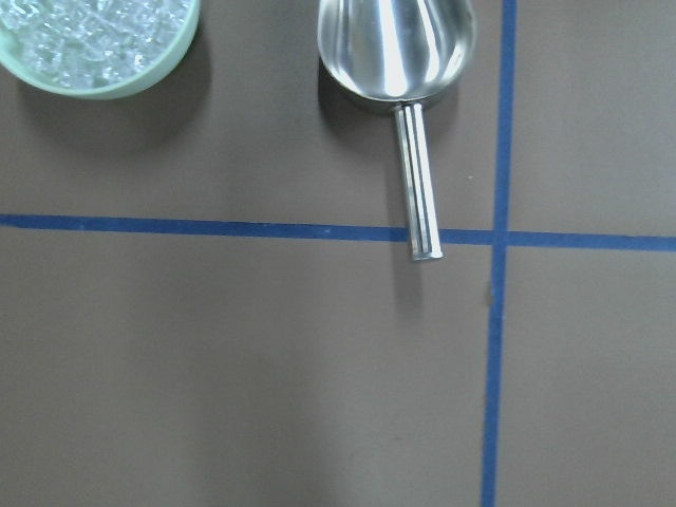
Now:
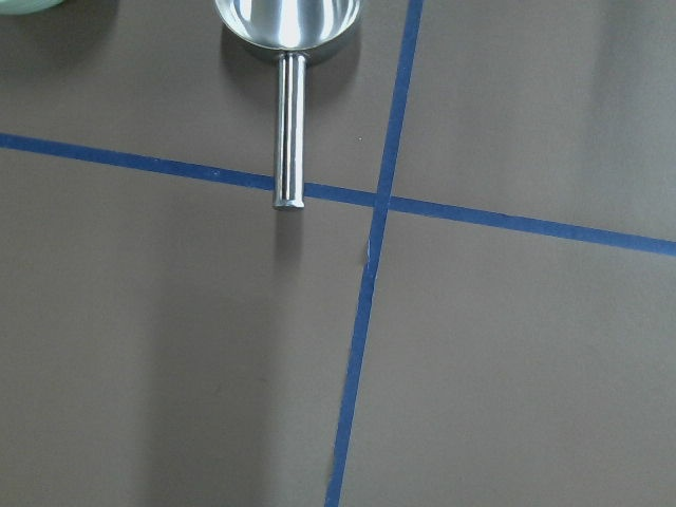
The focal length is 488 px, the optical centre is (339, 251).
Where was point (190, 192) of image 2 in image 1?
[303, 253]
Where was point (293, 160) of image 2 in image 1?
[425, 211]
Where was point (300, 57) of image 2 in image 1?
[417, 106]
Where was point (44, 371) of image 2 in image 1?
[174, 454]
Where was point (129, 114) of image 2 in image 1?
[232, 181]
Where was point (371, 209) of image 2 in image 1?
[489, 247]
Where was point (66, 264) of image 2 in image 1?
[184, 341]
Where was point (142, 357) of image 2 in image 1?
[272, 428]
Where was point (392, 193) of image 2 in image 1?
[509, 229]
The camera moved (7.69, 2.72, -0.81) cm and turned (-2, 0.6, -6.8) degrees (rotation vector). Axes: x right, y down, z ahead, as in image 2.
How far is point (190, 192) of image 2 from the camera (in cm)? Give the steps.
In image 1: (303, 253)
Lens distortion: small
Corrected for the turn = (303, 253) rotated by (2, -0.6, 6.8) degrees = (299, 231)
Shift in x = 299 - 190 = 109 px
Pixels from centre = 299 - 339 = -40 px
Depth = (focal length * move right - pixels from centre * move ahead) / shift = (488 * 7.69 - (-40) * (-0.81)) / 109 = (3752.72 - 32.4) / 109 = 3720.32 / 109 = 34.1 cm
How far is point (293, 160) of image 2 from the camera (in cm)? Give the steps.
In image 1: (425, 211)
Lens distortion: small
Corrected for the turn = (425, 211) rotated by (2, -0.6, 6.8) degrees = (425, 204)
Shift in x = 425 - 293 = 132 px
Pixels from centre = 425 - 339 = 86 px
Depth = (focal length * move right - pixels from centre * move ahead) / shift = (488 * 7.69 - 86 * (-0.81)) / 132 = (3752.72 - (-69.66)) / 132 = 3822.38 / 132 = 29.0 cm
